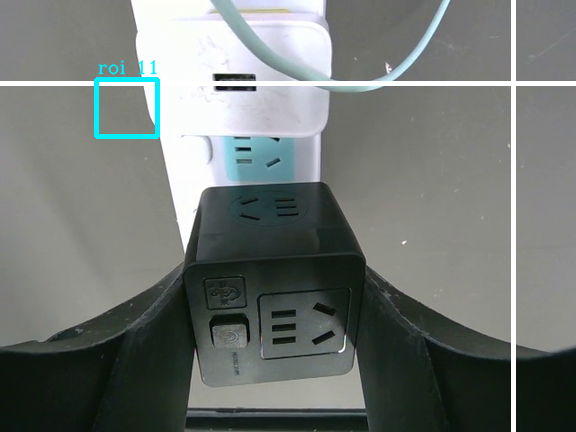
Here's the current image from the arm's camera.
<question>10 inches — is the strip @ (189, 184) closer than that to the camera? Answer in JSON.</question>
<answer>{"estimate": true}</answer>
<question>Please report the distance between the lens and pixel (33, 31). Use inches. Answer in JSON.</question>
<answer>{"estimate_in": 7.0}</answer>
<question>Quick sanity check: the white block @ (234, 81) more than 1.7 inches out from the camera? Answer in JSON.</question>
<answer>{"estimate": true}</answer>
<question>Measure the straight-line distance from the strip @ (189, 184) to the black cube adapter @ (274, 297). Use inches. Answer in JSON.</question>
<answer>{"estimate_in": 3.8}</answer>
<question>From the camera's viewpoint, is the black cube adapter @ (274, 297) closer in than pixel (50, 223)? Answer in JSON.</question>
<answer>{"estimate": true}</answer>
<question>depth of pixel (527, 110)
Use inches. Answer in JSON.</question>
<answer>{"estimate_in": 7.0}</answer>
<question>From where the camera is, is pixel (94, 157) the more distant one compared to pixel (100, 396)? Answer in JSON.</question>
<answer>{"estimate": true}</answer>
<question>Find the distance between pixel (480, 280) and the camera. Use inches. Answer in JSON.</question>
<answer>{"estimate_in": 9.4}</answer>
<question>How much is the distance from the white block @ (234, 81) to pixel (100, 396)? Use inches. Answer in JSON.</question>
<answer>{"estimate_in": 3.2}</answer>
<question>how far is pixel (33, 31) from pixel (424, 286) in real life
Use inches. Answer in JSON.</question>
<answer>{"estimate_in": 10.9}</answer>
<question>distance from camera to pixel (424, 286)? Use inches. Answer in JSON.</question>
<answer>{"estimate_in": 9.7}</answer>
